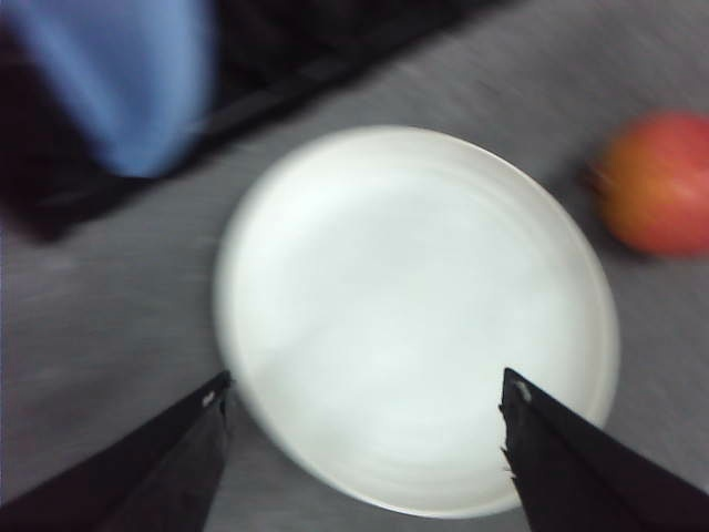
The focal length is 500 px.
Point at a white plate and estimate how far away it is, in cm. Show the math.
Pixel: (397, 266)
Edges: (279, 444), (545, 192)
Span in pixels = √((545 - 279)² + (444 - 192)²) = 366 px
Real span ≈ 20.8 cm
Depth = focal length × real span / span in pixels = 500 × 20.8 / 366 = 28.4 cm
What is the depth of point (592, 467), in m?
0.084
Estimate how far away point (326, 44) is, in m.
0.310
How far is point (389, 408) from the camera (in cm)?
26.3
